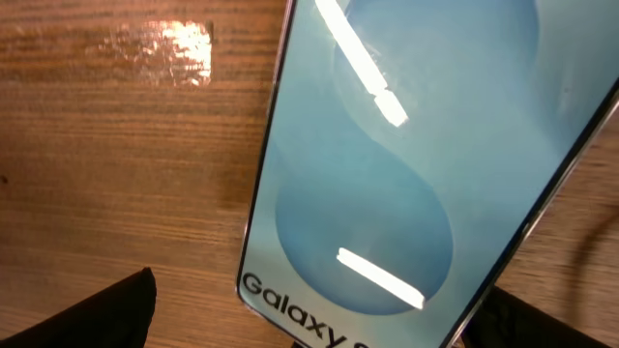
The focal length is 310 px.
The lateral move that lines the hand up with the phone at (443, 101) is 1.4 inches right.
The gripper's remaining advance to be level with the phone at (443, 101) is 0.3 inches.
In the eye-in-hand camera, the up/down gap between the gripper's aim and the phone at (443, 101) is 2.2 inches up.
